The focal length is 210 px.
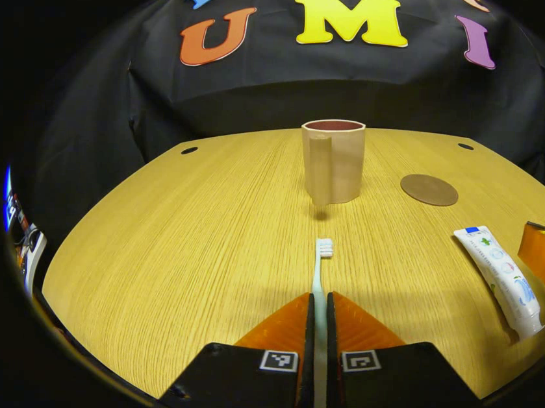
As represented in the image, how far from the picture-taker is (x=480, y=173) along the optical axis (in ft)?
0.85

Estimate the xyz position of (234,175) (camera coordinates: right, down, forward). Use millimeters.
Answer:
(-69, -57, 363)

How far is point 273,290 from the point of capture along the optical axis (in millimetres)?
160

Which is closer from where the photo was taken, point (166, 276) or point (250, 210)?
point (166, 276)

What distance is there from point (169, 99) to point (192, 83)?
11.4cm

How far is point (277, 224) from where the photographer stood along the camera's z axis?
0.23 meters

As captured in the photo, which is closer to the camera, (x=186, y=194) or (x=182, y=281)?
(x=182, y=281)

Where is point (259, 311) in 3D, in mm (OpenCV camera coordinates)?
(-15, 95, 145)

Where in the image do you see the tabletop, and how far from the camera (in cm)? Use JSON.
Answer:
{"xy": [182, 235], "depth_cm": 24.2}

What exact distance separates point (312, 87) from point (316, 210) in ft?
1.53

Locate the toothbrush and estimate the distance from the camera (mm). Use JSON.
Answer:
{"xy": [319, 280], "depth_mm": 156}

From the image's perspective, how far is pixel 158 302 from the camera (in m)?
0.16

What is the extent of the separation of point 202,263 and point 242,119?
0.55 m

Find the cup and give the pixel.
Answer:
[334,161]

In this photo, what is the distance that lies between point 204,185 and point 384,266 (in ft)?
1.00

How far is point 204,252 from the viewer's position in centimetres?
21.1

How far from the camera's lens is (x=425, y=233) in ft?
0.58

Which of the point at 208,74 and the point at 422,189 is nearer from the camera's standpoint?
the point at 422,189

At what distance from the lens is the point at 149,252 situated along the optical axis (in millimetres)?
223

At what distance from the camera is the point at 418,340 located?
9.0 cm

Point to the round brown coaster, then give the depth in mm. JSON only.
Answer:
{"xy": [429, 189], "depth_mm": 239}
